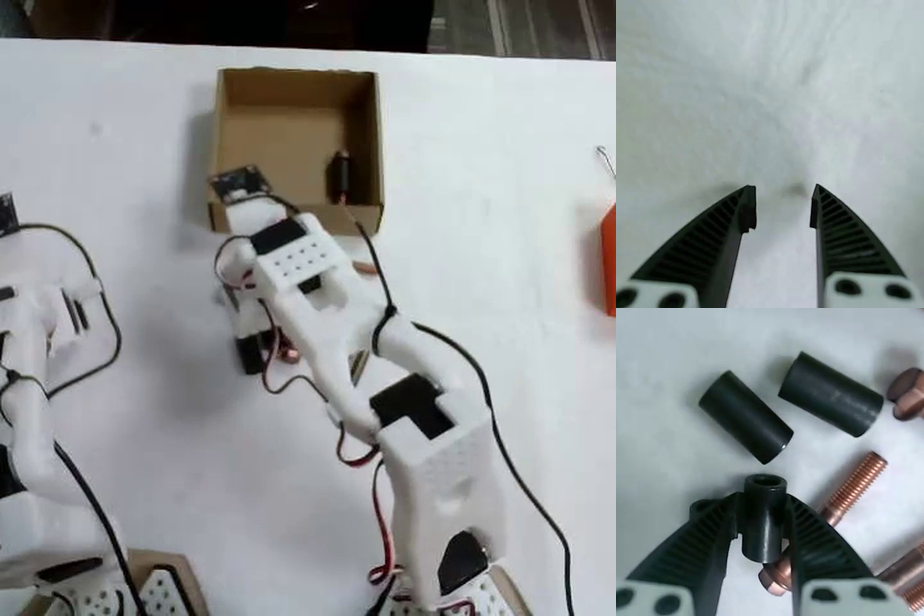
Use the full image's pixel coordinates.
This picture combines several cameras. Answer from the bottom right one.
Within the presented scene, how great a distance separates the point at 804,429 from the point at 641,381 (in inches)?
2.52

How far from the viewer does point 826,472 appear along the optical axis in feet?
0.384

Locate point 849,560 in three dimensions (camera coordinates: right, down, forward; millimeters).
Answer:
(24, 30, 89)

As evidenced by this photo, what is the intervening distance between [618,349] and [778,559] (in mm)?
100

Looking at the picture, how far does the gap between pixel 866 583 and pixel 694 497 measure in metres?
0.075

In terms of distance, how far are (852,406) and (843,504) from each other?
0.136 ft

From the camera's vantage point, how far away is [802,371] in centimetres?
9.0

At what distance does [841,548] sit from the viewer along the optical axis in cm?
9.3

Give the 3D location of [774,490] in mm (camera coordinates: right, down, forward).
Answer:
(2, 11, 109)

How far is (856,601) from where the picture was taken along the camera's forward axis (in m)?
0.073

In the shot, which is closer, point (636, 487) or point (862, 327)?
point (862, 327)

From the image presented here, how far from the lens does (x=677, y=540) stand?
3.82 inches

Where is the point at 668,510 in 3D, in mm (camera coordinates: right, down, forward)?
(-44, 21, 126)

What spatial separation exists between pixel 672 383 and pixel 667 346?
0.013m

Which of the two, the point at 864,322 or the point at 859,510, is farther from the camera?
the point at 859,510

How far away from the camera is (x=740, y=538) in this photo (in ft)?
0.424

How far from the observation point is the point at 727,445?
0.115m

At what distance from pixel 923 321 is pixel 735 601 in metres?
0.141

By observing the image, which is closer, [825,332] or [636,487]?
[825,332]

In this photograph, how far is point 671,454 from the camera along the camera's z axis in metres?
0.117

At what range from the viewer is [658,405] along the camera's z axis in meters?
0.110
